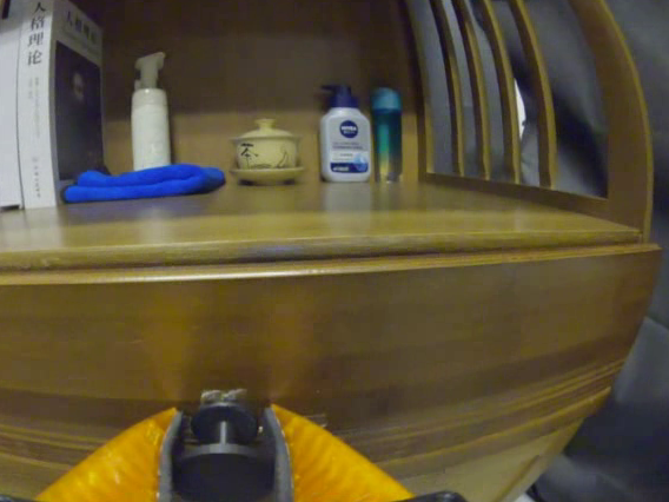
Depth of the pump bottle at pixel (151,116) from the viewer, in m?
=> around 0.366 m
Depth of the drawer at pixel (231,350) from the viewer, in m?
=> around 0.126 m
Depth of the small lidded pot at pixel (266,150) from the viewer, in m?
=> around 0.380 m
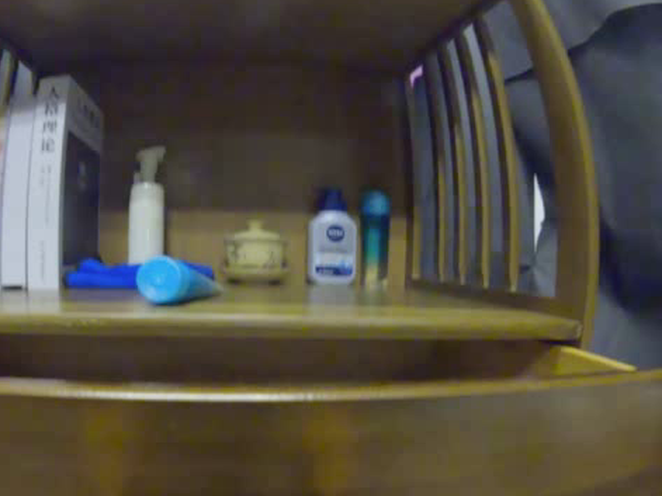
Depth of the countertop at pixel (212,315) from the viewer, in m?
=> around 0.243 m
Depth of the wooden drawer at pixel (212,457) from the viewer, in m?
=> around 0.117 m
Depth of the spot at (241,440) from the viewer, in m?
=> around 0.119 m
